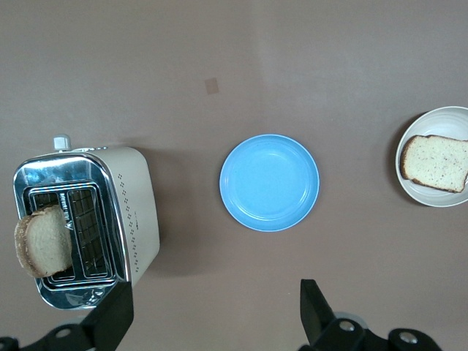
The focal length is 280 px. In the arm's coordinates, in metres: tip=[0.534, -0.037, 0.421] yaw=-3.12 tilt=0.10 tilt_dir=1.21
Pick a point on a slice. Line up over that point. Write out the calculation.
Slice: pixel (42, 241)
Where the gripper would land: (238, 172)
Offset right in the image ≈ -0.278 m
Offset up in the image ≈ -0.065 m
Image right, in the arm's axes = (cos(yaw), sin(yaw)) = (cos(-3.12), sin(-3.12)) = (-1.000, -0.022)
Image up, in the arm's axes = (-sin(yaw), cos(yaw)) = (0.022, -1.000)
Move = offset right × image right + offset up × image up = -0.278 × (-1.000, -0.022) + (-0.065) × (0.022, -1.000) = (0.277, 0.071) m
New position = tip + move = (0.534, -0.037) + (0.277, 0.071) = (0.811, 0.034) m
Distance to move = √(0.277² + 0.071²) = 0.286 m
Lined up before moving (within 0.02 m)? 0.286 ≥ 0.02, so no
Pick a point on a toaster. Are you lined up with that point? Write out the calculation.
Toaster: pixel (101, 186)
Where the gripper would land: (238, 172)
Offset right in the image ≈ -0.197 m
Offset up in the image ≈ 0.009 m (measured in the arm's xy plane; from this camera angle, the point appears below the landing spot)
Image right, in the arm's axes = (cos(yaw), sin(yaw)) = (cos(-3.12), sin(-3.12)) = (-1.000, -0.022)
Image up, in the arm's axes = (-sin(yaw), cos(yaw)) = (0.022, -1.000)
Move = offset right × image right + offset up × image up = -0.197 × (-1.000, -0.022) + 0.009 × (0.022, -1.000) = (0.197, -0.005) m
New position = tip + move = (0.534, -0.037) + (0.197, -0.005) = (0.731, -0.042) m
Distance to move = √(0.197² + (-0.005)²) = 0.197 m
Lined up (within 0.02 m)? 0.197 ≥ 0.02, so no
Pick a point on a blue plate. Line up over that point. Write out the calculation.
Blue plate: pixel (268, 179)
Where the gripper would land: (238, 172)
Offset right in the image ≈ 0.061 m
Offset up in the image ≈ -0.015 m
Image right, in the arm's axes = (cos(yaw), sin(yaw)) = (cos(-3.12), sin(-3.12)) = (-1.000, -0.022)
Image up, in the arm's axes = (-sin(yaw), cos(yaw)) = (0.022, -1.000)
Move = offset right × image right + offset up × image up = 0.061 × (-1.000, -0.022) + (-0.015) × (0.022, -1.000) = (-0.061, 0.014) m
New position = tip + move = (0.534, -0.037) + (-0.061, 0.014) = (0.473, -0.023) m
Distance to move = √((-0.061)² + 0.014²) = 0.063 m
Lined up before moving (within 0.02 m)? 0.063 ≥ 0.02, so no
